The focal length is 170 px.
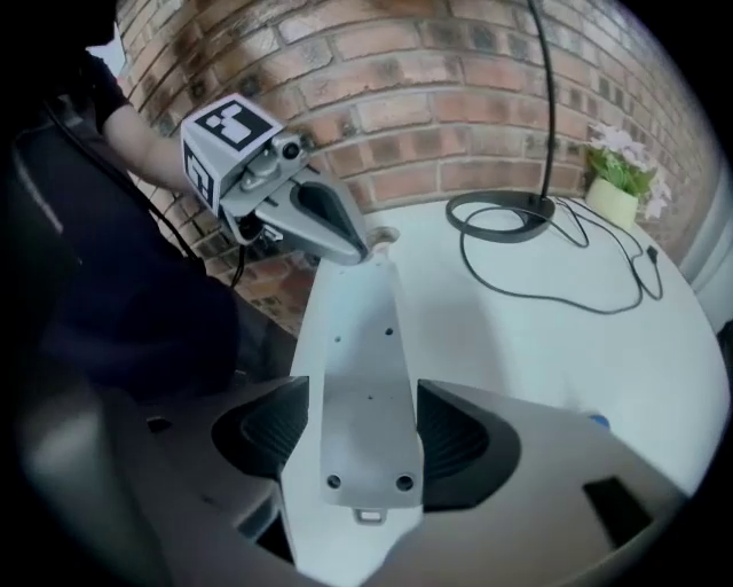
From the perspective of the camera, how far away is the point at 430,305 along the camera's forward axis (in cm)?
15.8

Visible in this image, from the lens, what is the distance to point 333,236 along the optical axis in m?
0.144

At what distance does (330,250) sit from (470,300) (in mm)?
137

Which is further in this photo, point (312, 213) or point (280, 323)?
point (280, 323)

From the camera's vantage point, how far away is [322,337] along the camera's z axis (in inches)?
6.40

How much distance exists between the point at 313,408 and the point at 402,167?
1.149 feet

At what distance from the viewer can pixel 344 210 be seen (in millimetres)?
156

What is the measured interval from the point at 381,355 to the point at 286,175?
17.1cm

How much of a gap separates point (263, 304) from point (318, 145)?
51.6cm

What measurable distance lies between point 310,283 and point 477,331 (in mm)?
425

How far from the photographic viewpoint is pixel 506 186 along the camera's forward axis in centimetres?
25.0

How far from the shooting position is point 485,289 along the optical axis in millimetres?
152

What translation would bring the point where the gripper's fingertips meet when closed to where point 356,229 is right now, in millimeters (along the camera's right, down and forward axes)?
(0, -111, 48)

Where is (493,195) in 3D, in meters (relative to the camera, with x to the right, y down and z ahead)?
(0.230, -0.173, 0.241)

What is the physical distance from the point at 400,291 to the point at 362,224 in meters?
0.079

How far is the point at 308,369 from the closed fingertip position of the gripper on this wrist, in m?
0.059

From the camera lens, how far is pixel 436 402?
0.209 ft

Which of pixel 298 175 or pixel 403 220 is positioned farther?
pixel 403 220

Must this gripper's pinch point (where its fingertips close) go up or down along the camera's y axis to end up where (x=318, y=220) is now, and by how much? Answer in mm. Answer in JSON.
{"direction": "up", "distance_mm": 116}

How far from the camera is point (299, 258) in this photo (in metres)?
0.403

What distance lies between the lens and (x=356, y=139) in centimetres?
21.8

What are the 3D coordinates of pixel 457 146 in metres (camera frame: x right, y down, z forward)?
(0.156, -0.244, 0.215)

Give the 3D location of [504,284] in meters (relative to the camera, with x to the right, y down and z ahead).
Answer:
(0.145, -0.007, 0.148)

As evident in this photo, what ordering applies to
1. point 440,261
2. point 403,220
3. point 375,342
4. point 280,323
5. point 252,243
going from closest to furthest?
point 375,342, point 440,261, point 403,220, point 252,243, point 280,323

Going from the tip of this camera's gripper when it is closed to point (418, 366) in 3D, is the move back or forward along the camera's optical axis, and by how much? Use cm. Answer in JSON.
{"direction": "forward", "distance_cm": 1.9}

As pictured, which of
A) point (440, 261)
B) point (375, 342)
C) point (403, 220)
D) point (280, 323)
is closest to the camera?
point (375, 342)

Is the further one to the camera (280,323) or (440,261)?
(280,323)
